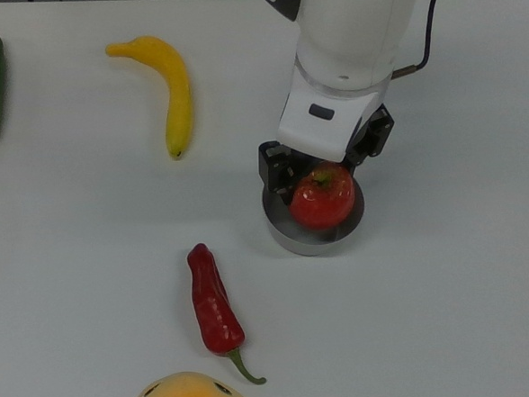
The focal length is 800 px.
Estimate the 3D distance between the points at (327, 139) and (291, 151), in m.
0.12
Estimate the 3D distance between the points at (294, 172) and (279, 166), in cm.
3.6
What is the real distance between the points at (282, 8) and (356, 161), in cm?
23.4
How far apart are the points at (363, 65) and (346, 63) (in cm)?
1.4
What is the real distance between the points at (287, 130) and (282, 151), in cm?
10.6
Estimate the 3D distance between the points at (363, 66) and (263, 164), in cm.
19.1
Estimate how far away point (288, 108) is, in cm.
70.2
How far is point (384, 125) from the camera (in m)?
0.82
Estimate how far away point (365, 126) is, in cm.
76.6
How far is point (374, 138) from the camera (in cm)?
84.4
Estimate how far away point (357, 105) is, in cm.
69.4
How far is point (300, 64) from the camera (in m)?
0.70
